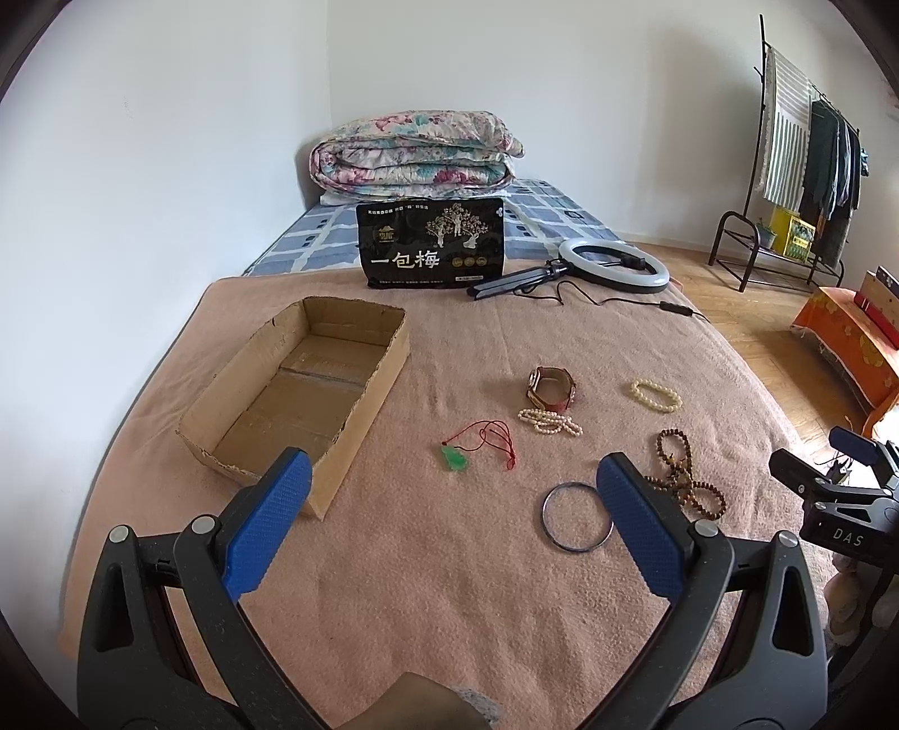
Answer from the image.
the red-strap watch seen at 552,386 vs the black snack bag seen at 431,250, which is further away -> The black snack bag
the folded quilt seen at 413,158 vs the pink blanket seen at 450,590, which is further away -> The folded quilt
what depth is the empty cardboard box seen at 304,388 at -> Approximately 38.5cm
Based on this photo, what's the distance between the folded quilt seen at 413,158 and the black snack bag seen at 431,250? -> Approximately 71.6cm
